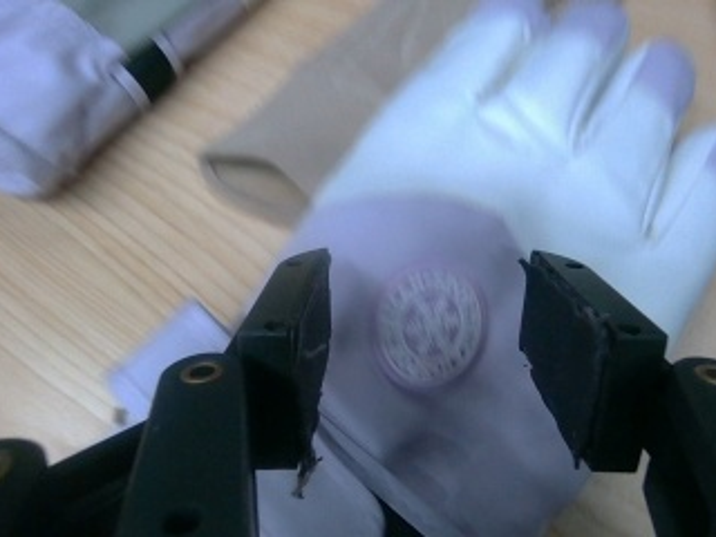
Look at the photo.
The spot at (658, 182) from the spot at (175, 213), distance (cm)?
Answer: ~15.7 cm
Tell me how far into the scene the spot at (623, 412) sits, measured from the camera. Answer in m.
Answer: About 0.065 m from the camera.
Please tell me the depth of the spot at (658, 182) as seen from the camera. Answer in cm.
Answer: I'd say 11.9 cm.
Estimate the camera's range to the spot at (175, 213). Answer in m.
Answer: I'd say 0.184 m.
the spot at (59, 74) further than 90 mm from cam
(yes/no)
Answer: Yes.
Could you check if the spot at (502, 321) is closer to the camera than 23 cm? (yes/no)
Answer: Yes.
